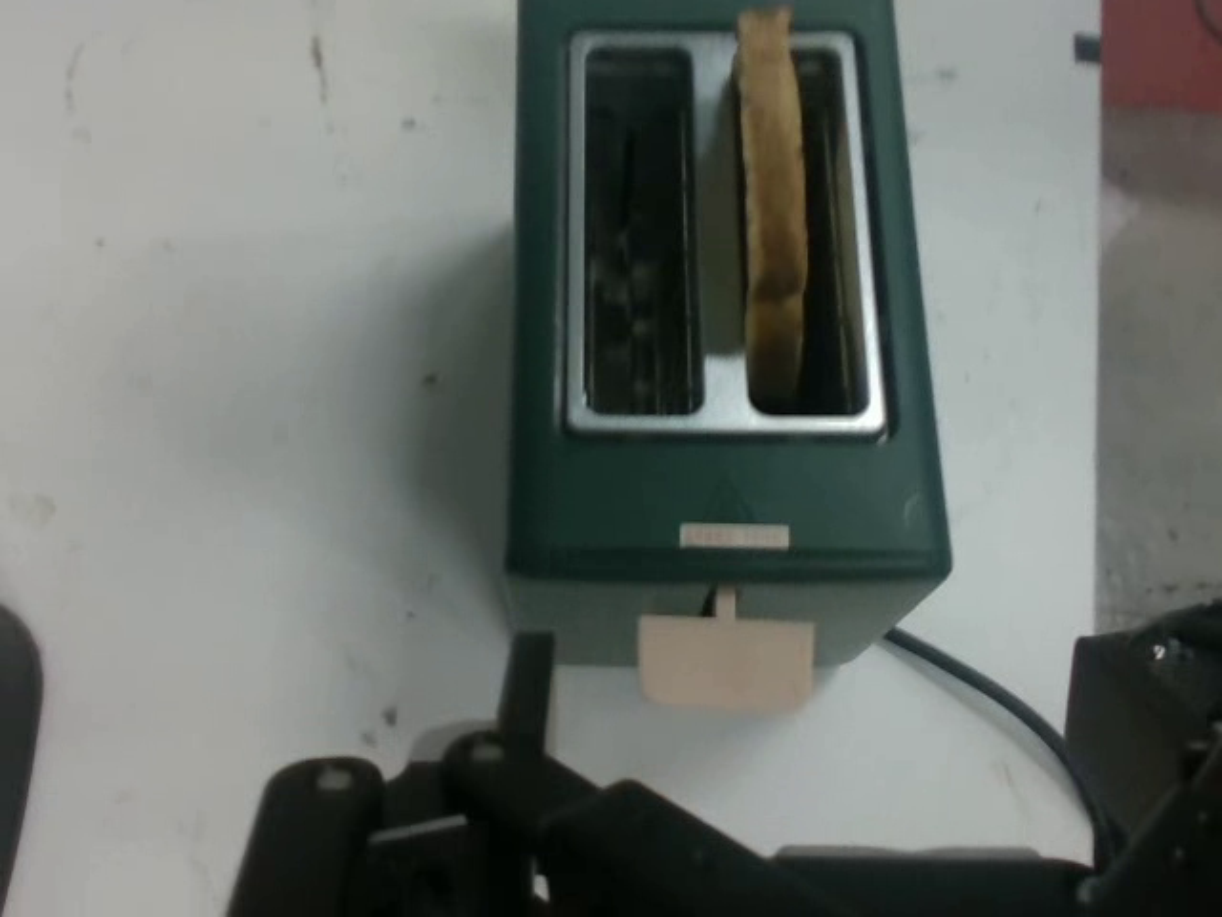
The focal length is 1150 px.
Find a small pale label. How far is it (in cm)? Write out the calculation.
Location: (722, 535)
Opposite edges: (680, 536), (789, 536)
Apparent size = 789 - 680 = 109 px
Actual size ≈ 3.0 cm
Distance from the camera = focal length · actual size / apparent size = 1150 · 3.0 / 109 = 31.7 cm
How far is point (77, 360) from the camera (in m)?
0.51
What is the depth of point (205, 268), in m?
0.52
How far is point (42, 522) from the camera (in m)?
0.48
